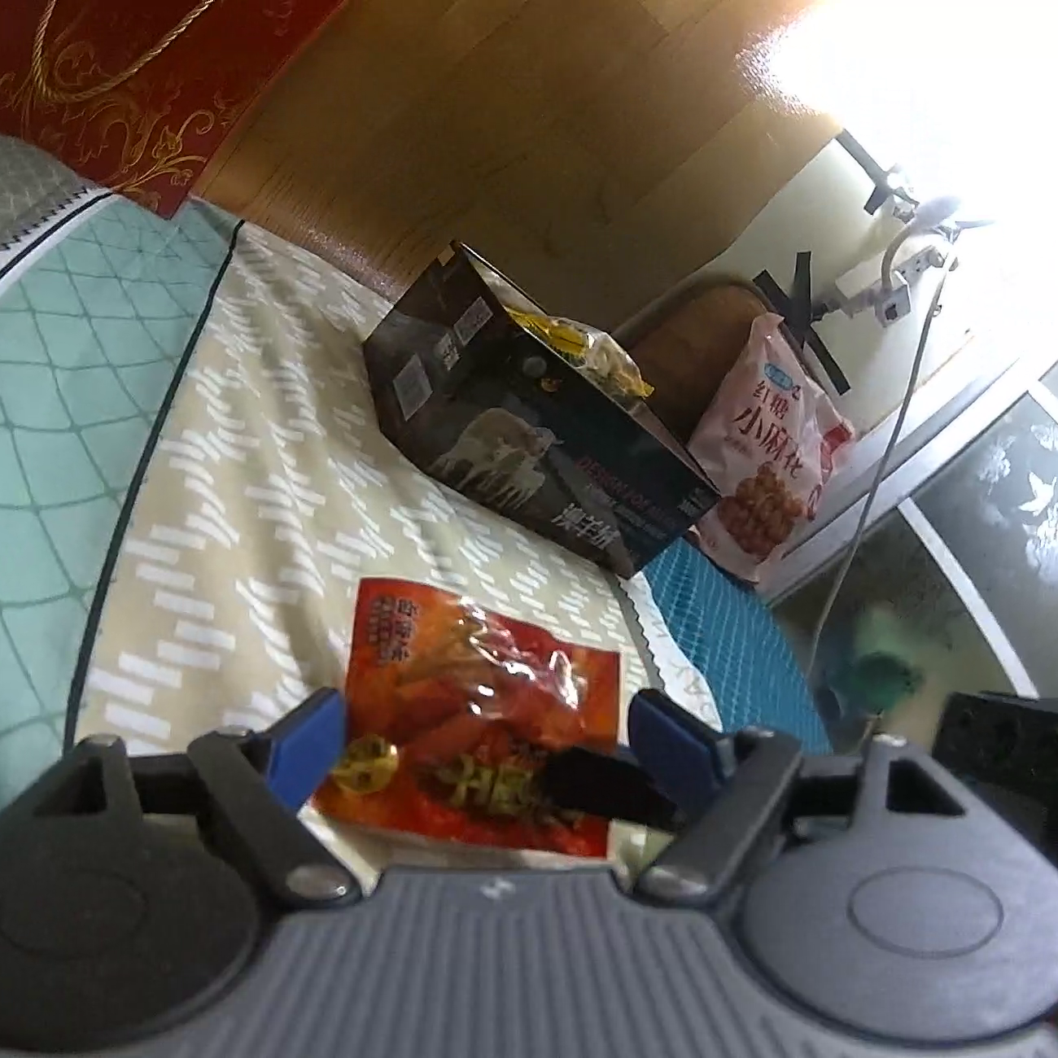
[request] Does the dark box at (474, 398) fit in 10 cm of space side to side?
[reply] Yes.
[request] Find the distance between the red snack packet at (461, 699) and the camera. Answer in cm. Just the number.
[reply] 14.3
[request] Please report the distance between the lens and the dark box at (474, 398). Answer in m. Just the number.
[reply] 0.251
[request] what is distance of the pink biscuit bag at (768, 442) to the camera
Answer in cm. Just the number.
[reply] 51.3
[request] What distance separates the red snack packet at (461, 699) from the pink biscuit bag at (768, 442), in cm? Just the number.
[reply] 47.3
